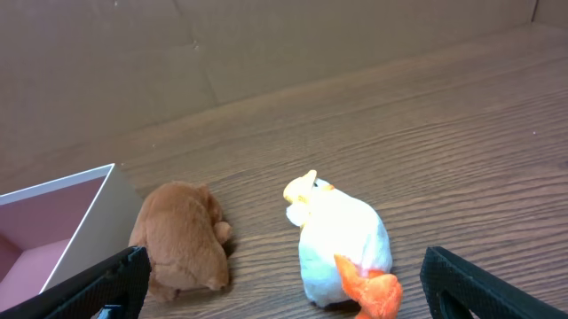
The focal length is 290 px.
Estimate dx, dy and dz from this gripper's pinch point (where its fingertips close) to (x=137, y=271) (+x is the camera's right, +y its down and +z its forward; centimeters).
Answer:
(-4.4, 0.0, -0.6)

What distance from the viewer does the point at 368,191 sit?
1.071ft

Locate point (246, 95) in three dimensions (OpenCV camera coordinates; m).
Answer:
(-0.075, -0.135, 0.617)

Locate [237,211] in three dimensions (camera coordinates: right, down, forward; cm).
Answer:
(-5.4, 6.5, 35.3)

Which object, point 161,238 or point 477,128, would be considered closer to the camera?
point 161,238

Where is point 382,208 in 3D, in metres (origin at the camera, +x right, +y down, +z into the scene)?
(0.106, 0.053, 0.304)

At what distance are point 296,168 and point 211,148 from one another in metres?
0.17

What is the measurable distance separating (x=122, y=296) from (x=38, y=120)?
71.7cm

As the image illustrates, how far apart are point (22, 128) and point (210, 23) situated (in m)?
0.47

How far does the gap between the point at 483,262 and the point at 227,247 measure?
23.8cm

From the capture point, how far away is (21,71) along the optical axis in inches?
21.48

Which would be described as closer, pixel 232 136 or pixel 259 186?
pixel 259 186

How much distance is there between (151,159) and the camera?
0.51m

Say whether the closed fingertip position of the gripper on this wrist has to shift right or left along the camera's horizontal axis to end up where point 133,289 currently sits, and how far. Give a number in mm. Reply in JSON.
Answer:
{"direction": "left", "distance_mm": 45}

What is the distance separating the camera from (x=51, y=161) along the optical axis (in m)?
0.61

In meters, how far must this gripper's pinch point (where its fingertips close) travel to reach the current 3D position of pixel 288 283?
0.19

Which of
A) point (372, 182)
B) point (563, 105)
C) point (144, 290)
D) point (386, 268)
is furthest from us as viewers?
point (563, 105)

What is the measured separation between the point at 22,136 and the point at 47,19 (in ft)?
0.93

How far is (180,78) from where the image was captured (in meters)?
0.58

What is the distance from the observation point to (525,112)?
1.209 feet

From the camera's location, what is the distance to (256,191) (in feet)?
1.22

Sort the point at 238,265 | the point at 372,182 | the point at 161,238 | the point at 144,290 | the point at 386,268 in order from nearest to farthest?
the point at 144,290
the point at 386,268
the point at 161,238
the point at 238,265
the point at 372,182

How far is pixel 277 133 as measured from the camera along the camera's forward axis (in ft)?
1.55

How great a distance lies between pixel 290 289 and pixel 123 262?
0.20 metres

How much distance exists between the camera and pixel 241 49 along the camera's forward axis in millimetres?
558

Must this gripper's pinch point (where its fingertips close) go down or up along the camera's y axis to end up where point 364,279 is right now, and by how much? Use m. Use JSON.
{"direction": "down", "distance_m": 0.044}

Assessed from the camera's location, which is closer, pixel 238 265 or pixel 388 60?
pixel 238 265
